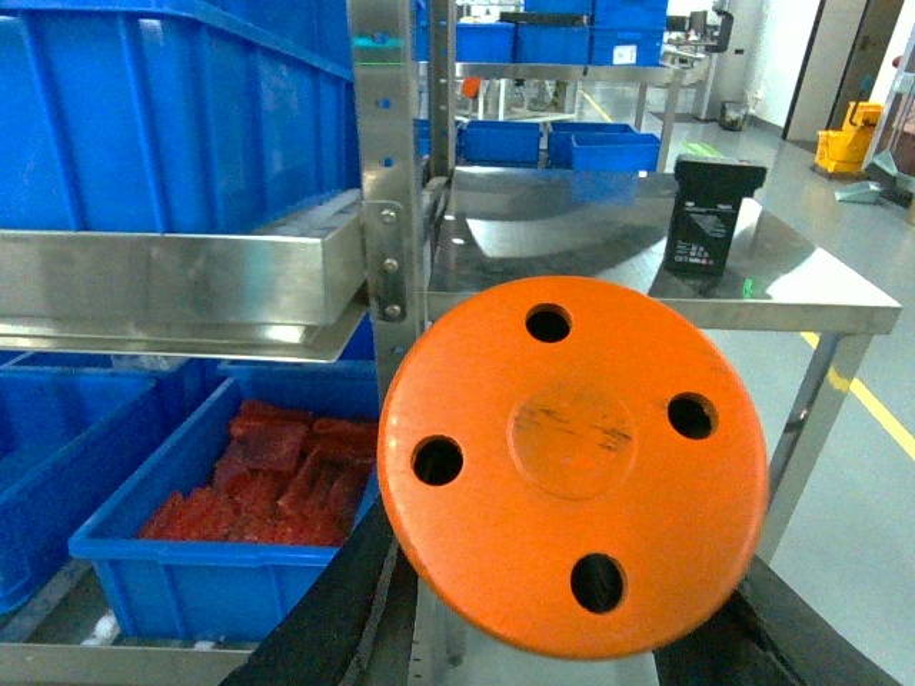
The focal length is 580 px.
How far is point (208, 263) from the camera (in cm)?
42.3
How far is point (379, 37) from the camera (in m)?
0.464
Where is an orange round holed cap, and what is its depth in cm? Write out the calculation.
Position in the image: (574, 468)
Edges: (573, 277), (573, 658)
Span in the image = 658 - 277 = 381 px
Real span ~ 4.4 cm
Distance = focal length * real span / span in the image = 580 * 4.4 / 381 = 6.7 cm
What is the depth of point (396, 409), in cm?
6.7
